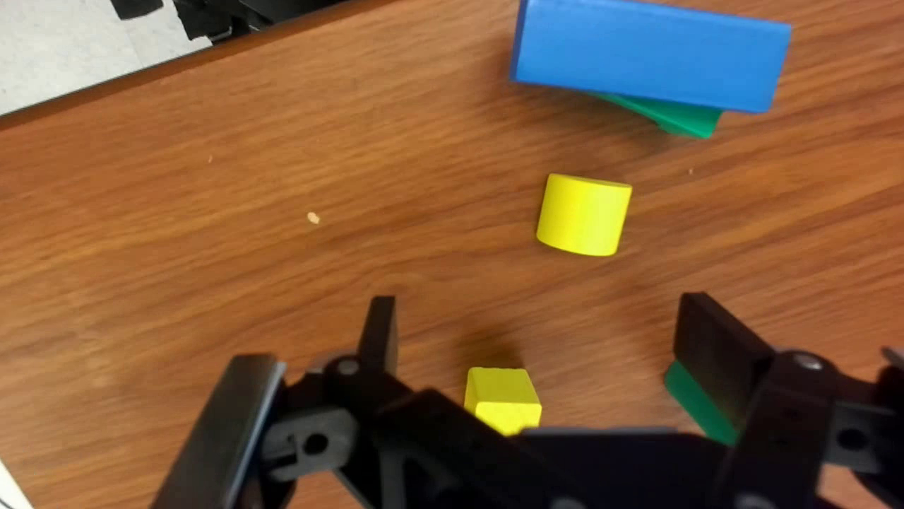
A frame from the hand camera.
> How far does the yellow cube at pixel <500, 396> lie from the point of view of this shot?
Close to 21.7 centimetres.
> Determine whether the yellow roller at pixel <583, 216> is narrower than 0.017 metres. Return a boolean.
false
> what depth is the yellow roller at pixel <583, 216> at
20.8 centimetres.
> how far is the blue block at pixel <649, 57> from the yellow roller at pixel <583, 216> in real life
6.7 centimetres
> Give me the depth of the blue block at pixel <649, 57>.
16.1 centimetres.
